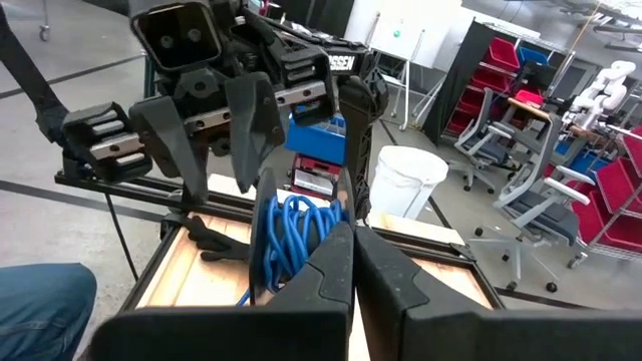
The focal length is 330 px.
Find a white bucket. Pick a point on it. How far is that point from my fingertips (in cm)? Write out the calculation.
Where the fingertips would meet: pixel (354, 237), depth ≈ 10.9 cm
White bucket: pixel (411, 170), depth ≈ 188.9 cm
Forward = object depth - fingertip depth = 188.9 - 10.9 = 178.0 cm
Right of the fingertips ≈ 50.9 cm
Down from the fingertips ≈ -8.4 cm
Distance = √(forward² + right² + down²) = √(178.0² + 50.9² + (-8.4)²) = 185.3 cm
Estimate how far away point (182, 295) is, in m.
0.542
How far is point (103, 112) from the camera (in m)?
0.218
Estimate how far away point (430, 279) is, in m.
0.069
